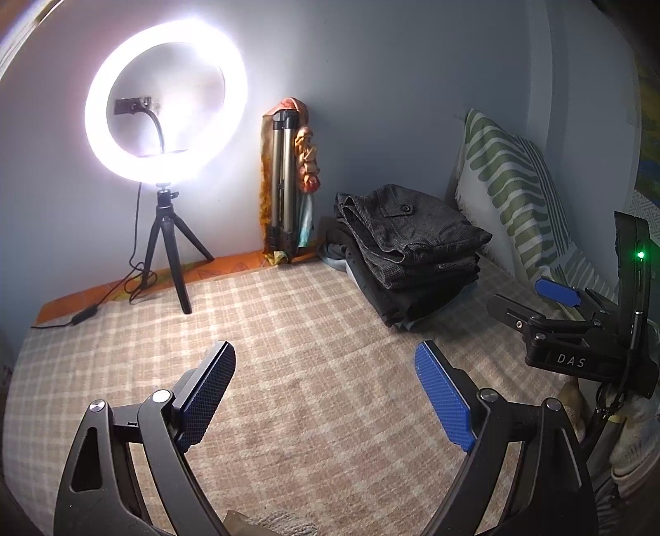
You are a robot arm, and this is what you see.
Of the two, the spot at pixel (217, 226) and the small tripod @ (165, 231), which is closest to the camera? the small tripod @ (165, 231)
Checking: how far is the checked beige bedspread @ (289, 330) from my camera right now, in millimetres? 364 millimetres
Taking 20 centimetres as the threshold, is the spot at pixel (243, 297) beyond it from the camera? yes
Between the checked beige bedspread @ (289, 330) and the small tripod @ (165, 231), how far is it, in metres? 0.256 metres
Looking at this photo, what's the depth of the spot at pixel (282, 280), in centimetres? 46.2 centimetres
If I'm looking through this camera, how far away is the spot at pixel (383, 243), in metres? 0.392 metres
